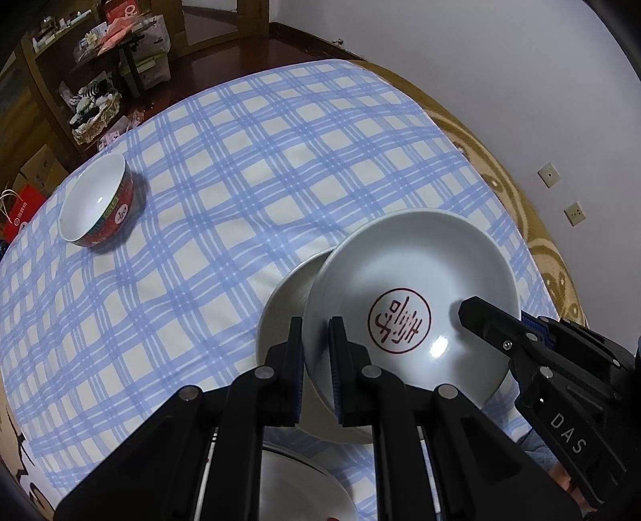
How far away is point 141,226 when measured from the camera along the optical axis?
21.1 cm

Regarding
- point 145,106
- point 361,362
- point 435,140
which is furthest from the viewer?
point 145,106

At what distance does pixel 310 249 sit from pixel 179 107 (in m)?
0.296

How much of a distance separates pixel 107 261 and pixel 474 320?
325 millimetres

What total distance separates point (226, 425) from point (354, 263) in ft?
0.305

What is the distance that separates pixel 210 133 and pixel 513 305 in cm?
33.9

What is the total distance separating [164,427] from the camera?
4.8 cm

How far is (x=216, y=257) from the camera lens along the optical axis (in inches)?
8.05

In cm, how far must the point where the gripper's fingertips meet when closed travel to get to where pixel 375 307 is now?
3.7

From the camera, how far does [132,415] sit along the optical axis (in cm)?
15.2

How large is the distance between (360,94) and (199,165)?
25.3 centimetres

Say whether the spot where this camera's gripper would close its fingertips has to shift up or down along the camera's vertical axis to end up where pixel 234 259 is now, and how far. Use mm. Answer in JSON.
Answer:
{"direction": "up", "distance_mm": 36}

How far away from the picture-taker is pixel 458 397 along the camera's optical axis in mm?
59

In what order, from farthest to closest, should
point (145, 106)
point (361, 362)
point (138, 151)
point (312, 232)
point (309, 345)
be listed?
point (145, 106)
point (138, 151)
point (312, 232)
point (309, 345)
point (361, 362)

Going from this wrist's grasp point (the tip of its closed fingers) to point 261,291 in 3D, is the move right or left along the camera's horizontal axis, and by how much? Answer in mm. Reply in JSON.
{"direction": "left", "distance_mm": 46}

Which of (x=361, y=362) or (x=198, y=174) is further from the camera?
(x=198, y=174)

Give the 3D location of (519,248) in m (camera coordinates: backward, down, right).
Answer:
(-0.255, -0.017, 0.276)

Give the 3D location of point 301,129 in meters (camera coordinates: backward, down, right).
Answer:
(-0.268, -0.159, -0.019)

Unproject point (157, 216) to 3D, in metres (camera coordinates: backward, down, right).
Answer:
(-0.216, -0.047, -0.167)

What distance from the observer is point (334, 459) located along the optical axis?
0.536 ft

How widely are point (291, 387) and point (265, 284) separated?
0.135 m

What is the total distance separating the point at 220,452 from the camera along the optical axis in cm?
4.2

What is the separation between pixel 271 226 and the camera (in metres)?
0.218

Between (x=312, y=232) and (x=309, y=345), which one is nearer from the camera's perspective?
(x=309, y=345)

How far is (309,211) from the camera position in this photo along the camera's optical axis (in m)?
0.232

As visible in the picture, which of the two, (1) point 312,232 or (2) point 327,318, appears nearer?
(2) point 327,318

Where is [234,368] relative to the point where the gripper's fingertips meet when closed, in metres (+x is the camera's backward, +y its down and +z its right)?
(-0.050, 0.053, -0.068)
